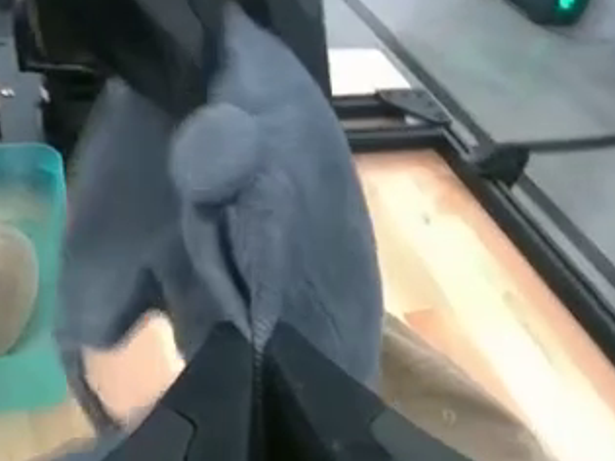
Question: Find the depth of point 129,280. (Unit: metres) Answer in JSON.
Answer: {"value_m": 0.15}

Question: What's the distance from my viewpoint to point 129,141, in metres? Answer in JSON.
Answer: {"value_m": 0.15}

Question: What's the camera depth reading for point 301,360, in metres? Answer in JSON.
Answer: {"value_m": 0.09}

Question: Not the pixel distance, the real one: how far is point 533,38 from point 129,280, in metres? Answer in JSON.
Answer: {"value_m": 3.59}

